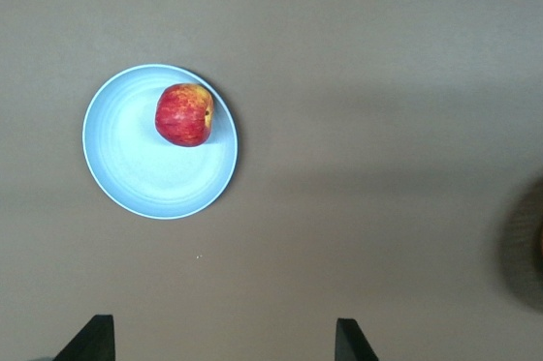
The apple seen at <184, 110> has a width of 6.4 cm.
